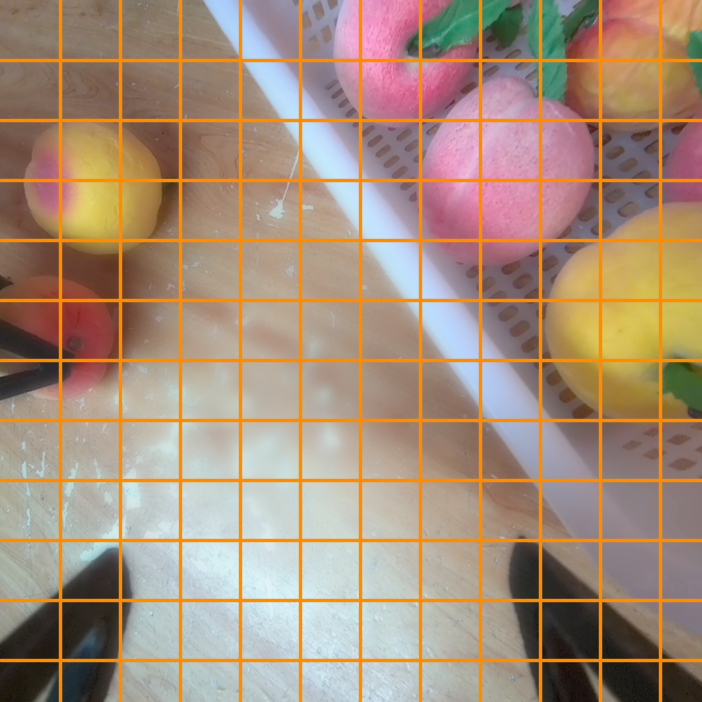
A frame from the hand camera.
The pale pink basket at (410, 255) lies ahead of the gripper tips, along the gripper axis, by 6.4 cm.
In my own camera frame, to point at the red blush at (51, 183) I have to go up.
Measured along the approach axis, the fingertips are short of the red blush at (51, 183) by 18.0 cm.
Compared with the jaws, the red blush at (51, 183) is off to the left.
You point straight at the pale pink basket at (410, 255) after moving 2.8 cm right and 5.4 cm up.
